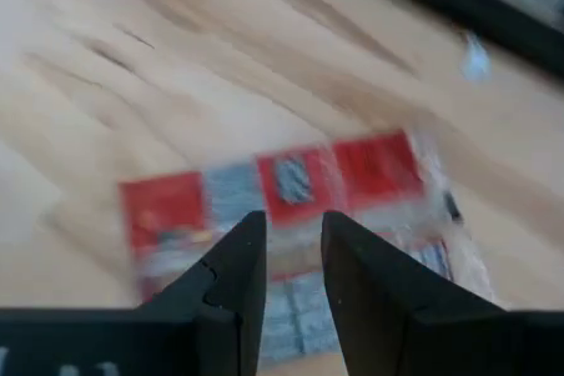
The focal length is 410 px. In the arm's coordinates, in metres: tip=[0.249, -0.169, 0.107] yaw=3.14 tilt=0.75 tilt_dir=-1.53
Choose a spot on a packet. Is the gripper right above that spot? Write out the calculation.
Packet: at (288, 202)
Where the gripper would land: (286, 273)
Gap right in the picture ≈ 0.002 m
Gap up in the picture ≈ 0.034 m
Picture right, in the arm's axes = (cos(yaw), sin(yaw)) = (cos(3.14), sin(3.14)) = (-1.000, 0.002)
Picture up, in the arm's axes = (-sin(yaw), cos(yaw)) = (-0.002, -1.000)
Move = gap right × picture right + gap up × picture up = 0.002 × (-1.000, 0.002) + 0.034 × (-0.002, -1.000) = (-0.002, -0.034) m
Target = tip + move = (0.249, -0.169) + (-0.002, -0.034) = (0.247, -0.203) m
Distance to move = √((-0.002)² + (-0.034)²) = 0.034 m
Lined up (within 0.02 m)? 0.034 ≥ 0.02, so no
